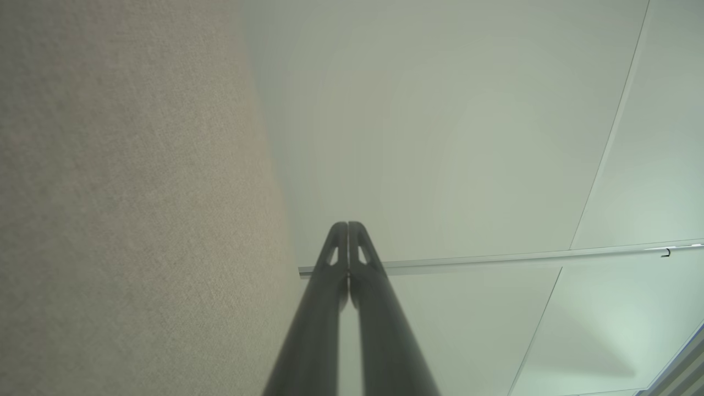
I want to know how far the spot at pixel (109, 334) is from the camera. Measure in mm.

144 millimeters

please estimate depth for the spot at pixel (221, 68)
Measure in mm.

283 millimeters

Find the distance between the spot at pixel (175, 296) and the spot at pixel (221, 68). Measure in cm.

23.3 centimeters

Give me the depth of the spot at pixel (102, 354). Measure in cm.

14.0 centimeters

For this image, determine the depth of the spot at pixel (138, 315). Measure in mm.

163 millimeters

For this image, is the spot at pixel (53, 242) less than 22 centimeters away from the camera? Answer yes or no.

Yes

